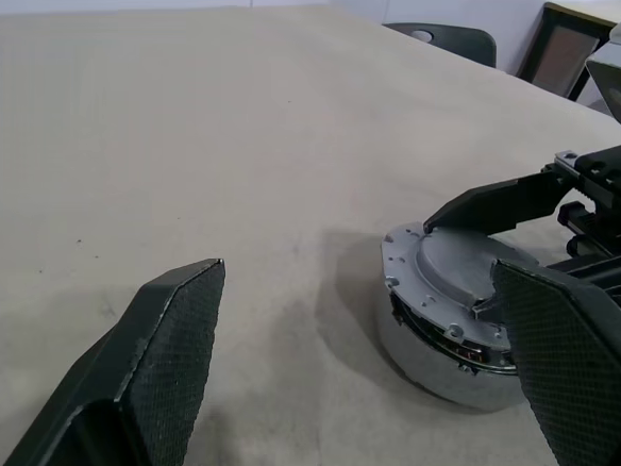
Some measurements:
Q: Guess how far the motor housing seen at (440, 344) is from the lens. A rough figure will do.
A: Looks like 6 in.
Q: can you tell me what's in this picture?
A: a round silver metal part sits on a pale tabletop near black gripper fingers, with a dark chair back and a framed item in the background.
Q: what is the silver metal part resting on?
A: table
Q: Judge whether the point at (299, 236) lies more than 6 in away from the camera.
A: yes
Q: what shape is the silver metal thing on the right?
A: it's a short, round cylinder.
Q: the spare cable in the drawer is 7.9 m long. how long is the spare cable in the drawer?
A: the spare cable is 7.9 m long.
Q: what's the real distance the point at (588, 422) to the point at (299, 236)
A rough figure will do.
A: My estimate is 8 in.
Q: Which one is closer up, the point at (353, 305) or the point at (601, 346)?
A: It looks like the point at (601, 346) is nearer.
